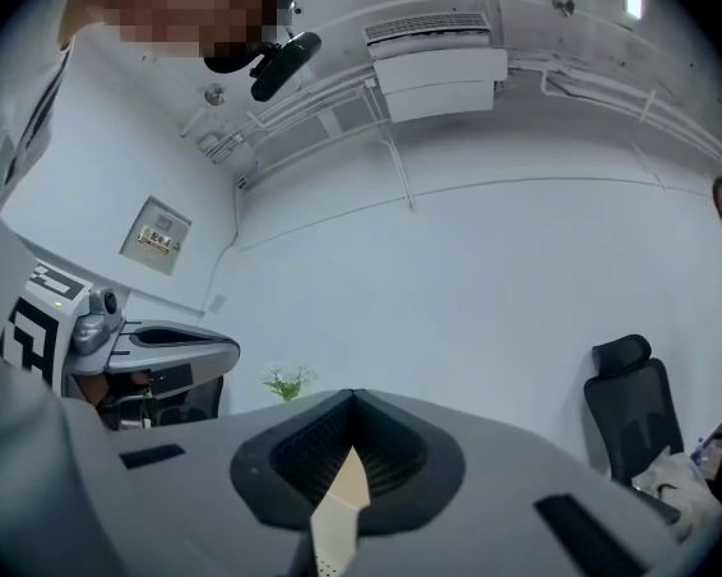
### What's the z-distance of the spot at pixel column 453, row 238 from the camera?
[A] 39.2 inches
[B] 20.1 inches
A

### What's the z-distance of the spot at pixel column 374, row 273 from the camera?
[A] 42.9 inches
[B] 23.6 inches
A

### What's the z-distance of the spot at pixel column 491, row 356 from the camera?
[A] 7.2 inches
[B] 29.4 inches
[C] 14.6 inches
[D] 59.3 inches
B

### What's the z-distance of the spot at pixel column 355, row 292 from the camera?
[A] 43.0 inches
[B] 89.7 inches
A

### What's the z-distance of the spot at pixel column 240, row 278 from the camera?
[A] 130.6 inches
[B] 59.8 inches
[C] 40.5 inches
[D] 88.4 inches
B

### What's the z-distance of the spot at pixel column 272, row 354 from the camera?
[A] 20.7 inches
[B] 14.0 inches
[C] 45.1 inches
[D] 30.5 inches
C

